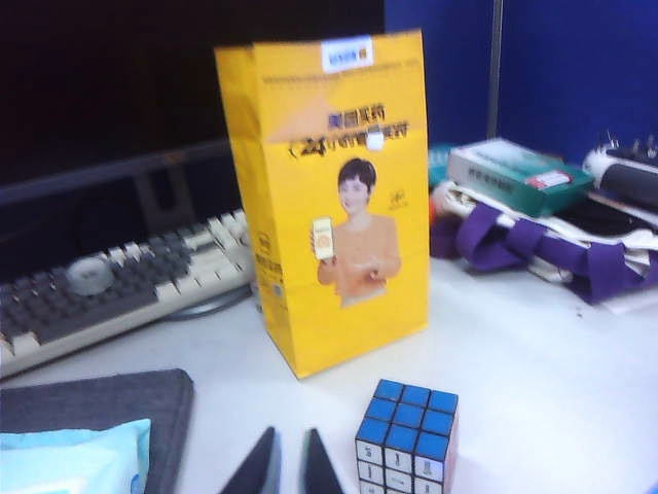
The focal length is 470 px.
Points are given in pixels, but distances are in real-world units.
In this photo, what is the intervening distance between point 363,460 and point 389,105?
268 mm

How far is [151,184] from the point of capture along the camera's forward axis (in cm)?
61.4

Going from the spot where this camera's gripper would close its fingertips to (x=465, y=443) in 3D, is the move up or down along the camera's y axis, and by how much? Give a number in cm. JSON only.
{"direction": "down", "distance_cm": 11.1}

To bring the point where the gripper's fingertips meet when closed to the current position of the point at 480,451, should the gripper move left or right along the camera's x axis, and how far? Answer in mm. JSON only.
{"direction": "right", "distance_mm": 116}

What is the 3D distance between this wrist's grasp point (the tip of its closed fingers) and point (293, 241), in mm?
295

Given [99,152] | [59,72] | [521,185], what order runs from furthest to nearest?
1. [521,185]
2. [99,152]
3. [59,72]

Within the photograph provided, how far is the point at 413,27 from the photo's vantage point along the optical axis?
790 millimetres

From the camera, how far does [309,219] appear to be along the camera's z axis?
0.38 metres

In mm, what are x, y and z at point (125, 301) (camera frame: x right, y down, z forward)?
(-236, 59, 522)

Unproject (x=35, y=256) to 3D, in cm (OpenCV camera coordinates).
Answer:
(-38.4, 1.1, 59.6)

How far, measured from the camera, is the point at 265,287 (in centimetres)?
46.0

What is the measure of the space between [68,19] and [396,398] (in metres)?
0.44

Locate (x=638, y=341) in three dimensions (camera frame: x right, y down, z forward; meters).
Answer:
(0.283, 0.087, 0.440)

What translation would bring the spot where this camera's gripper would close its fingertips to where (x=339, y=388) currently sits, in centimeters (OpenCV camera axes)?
(1.1, 8.9, 32.8)

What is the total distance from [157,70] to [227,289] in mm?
253

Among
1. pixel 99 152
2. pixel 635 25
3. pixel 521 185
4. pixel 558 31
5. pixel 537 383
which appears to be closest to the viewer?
pixel 537 383

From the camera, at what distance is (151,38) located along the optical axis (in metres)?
0.47

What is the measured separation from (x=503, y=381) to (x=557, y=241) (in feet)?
0.63

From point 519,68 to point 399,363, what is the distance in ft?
2.28

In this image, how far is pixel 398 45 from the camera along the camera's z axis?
1.217 ft

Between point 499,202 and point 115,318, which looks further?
point 499,202

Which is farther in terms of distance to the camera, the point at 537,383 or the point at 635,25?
the point at 635,25

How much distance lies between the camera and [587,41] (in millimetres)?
776

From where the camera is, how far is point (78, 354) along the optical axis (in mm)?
503

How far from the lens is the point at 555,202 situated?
0.56 metres

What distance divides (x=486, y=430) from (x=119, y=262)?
456mm

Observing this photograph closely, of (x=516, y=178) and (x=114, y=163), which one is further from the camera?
(x=516, y=178)
